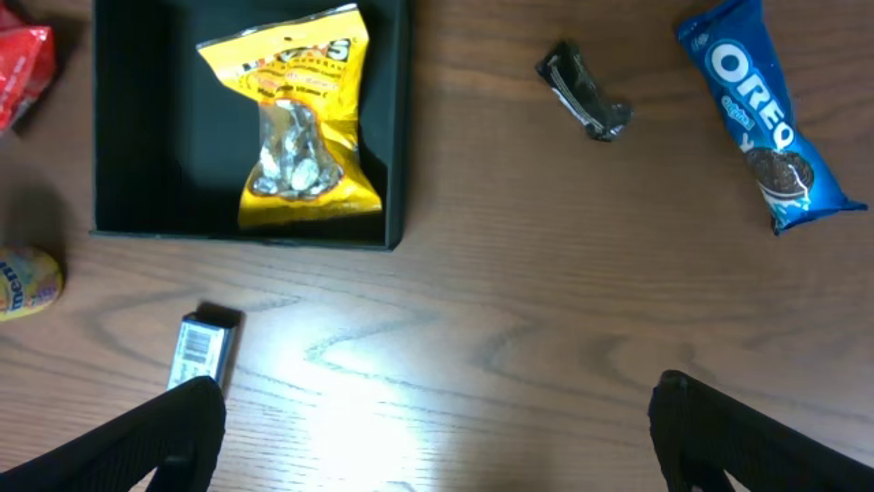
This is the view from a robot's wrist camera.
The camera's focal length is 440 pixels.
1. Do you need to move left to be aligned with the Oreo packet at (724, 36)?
No.
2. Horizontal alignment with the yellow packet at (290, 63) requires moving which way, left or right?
left
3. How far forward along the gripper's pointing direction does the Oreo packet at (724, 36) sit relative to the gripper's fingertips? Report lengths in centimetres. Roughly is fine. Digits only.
28
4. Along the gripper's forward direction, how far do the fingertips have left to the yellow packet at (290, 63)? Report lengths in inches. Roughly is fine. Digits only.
10
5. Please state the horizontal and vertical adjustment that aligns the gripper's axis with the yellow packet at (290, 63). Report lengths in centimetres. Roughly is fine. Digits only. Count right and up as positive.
-10, 6
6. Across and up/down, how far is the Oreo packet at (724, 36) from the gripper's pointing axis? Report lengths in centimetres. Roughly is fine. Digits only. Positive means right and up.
21, 8
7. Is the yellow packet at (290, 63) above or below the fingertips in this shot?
Above.
